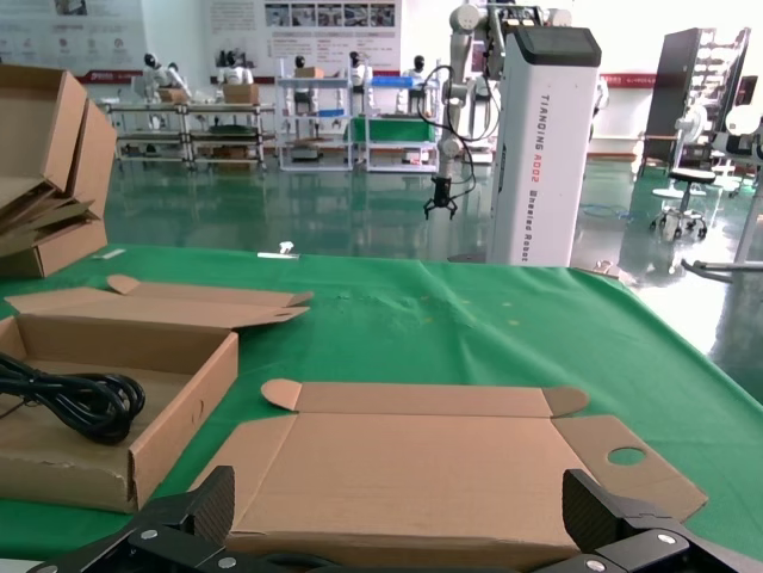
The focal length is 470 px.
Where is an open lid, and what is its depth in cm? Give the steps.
Pixel: (416, 464)
Opposite edges: (213, 456), (678, 471)
Span in the image = sqrt((678 - 213)**2 + (471 - 456)**2) = 465 px
Real span ~ 36.2 cm
Distance from the camera = focal length * real span / span in the image = 470 * 36.2 / 465 = 36.6 cm
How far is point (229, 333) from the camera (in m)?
0.472
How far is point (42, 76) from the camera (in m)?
0.714
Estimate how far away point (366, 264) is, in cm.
80.1
